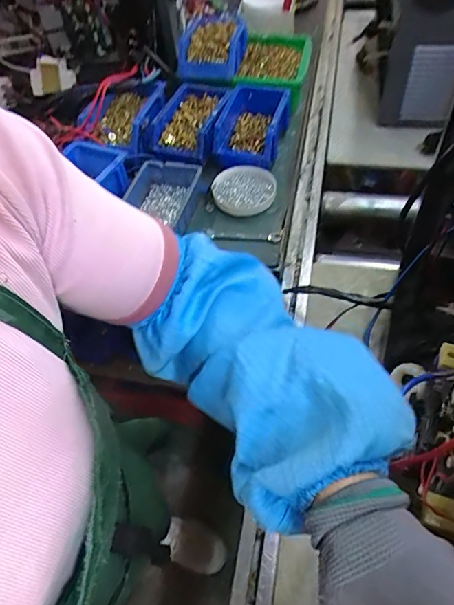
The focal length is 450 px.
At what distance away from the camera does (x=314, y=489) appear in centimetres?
23.8

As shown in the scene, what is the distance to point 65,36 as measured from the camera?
941 millimetres

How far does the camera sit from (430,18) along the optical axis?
0.74 m

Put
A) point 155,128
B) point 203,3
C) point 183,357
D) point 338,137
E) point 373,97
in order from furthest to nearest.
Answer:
point 203,3, point 373,97, point 338,137, point 155,128, point 183,357

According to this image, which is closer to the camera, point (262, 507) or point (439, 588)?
point (439, 588)

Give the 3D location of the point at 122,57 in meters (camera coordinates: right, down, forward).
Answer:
(-0.224, -0.527, 0.967)

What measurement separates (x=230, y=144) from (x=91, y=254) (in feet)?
1.95

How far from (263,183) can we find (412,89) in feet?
1.28

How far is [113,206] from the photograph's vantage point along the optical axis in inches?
11.40

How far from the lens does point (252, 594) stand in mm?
443

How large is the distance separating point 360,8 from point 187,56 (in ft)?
2.41

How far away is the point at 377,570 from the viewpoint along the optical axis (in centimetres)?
20.6

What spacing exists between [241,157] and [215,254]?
0.51m

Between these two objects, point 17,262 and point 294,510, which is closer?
point 17,262

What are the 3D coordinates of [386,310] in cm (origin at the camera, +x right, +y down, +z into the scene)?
(20.9, 1.0, 58.8)

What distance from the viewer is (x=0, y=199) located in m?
0.22

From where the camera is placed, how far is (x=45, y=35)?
37.31 inches

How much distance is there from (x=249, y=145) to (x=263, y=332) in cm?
58.1

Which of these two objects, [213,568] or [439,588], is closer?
[439,588]

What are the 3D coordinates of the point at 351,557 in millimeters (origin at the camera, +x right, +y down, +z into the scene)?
(59, 121, 213)

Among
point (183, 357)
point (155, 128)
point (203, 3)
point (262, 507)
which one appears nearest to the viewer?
point (262, 507)

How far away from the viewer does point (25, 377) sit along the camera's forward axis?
0.747 ft

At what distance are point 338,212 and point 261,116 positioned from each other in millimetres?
226
